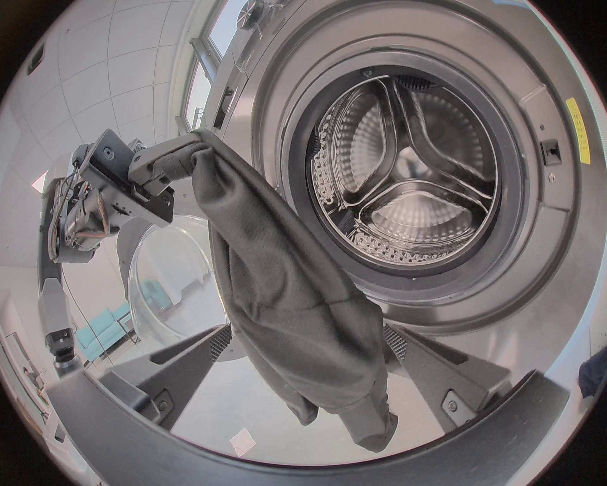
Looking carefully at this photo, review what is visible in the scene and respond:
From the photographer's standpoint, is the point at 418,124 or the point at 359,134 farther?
the point at 359,134

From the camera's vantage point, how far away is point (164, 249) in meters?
0.27

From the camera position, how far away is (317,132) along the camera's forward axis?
23.7 centimetres

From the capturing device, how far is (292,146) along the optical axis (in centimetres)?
22.6

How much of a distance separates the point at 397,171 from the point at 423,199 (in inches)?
4.04

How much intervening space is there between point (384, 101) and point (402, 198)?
0.880 feet

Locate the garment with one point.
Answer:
[284,297]

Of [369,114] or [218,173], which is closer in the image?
[218,173]

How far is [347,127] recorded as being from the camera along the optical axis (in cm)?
42.8

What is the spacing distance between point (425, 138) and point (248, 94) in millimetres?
382

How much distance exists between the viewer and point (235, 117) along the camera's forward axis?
0.830 ft

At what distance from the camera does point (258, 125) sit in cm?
23.8

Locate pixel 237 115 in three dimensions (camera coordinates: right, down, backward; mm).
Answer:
(-125, -237, -247)

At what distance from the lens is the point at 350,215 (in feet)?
1.70

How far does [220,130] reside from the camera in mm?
304

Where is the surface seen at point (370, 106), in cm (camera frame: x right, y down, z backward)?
(18.1, -36.7, -34.4)

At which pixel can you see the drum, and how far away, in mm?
(405,170), 362 mm

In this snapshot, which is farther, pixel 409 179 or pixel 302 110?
pixel 409 179

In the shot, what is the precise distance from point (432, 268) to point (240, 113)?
42.4cm
